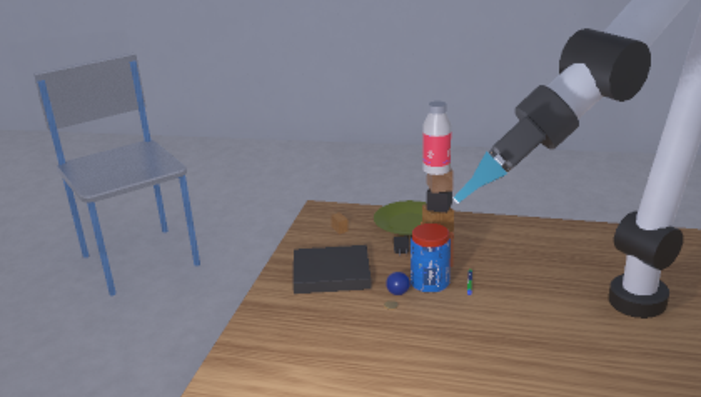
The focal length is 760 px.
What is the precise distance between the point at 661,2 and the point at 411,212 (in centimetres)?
76.8

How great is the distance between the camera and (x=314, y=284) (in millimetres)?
1366

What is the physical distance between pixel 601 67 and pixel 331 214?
83.3cm

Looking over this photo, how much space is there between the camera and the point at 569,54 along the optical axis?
94.2 cm

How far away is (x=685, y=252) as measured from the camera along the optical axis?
56.78 inches

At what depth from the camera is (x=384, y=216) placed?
5.265ft

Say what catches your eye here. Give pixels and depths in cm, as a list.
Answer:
- box [331,269]: 139.9 cm
- bottle [436,140]: 131.6 cm
- plate [399,217]: 160.9 cm
- jar [429,257]: 131.8 cm

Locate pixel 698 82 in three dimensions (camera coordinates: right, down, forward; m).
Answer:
(0.510, -0.168, 1.136)

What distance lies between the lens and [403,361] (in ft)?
3.907

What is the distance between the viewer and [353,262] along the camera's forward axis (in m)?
1.417

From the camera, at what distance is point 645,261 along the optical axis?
1.223m

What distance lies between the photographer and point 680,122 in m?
1.161

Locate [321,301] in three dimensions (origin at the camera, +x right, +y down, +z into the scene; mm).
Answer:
(-52, 184, 1351)
